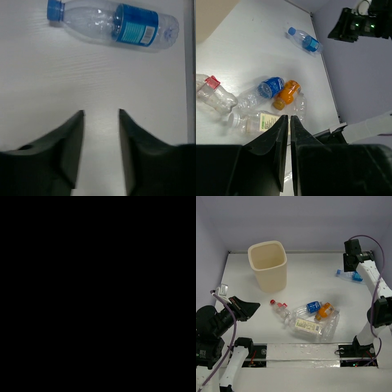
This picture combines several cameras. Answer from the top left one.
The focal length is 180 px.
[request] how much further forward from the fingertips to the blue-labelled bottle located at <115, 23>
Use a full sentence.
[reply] Ignoring sideways offset, the blue-labelled bottle located at <115, 23> is ahead of the fingertips along the gripper's pointing direction by 0.201 metres.
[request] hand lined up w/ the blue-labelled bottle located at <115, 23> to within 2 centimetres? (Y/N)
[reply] N
